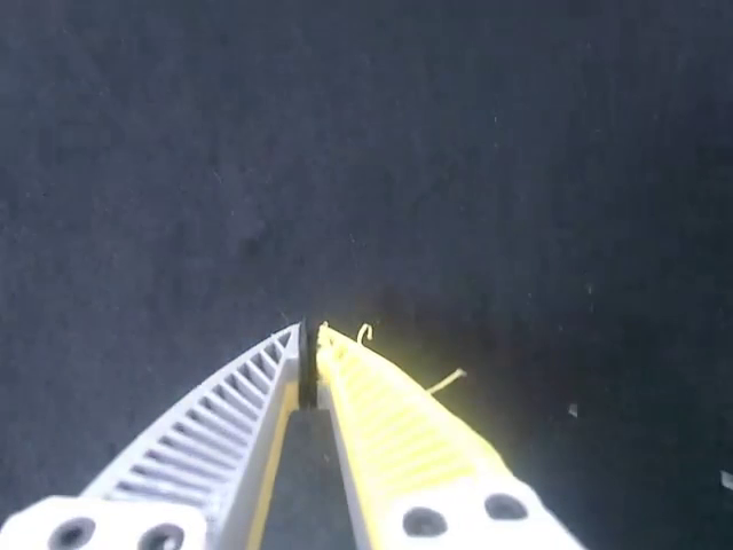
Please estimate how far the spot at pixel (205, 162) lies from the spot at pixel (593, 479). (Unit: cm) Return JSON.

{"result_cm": 14.8}

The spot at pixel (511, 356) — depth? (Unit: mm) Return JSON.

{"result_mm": 145}

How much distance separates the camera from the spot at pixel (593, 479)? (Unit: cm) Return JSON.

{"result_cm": 13.4}

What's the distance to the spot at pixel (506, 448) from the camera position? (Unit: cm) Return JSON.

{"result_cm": 13.8}

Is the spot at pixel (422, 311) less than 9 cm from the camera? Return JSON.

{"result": false}

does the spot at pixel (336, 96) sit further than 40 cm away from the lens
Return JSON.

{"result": false}

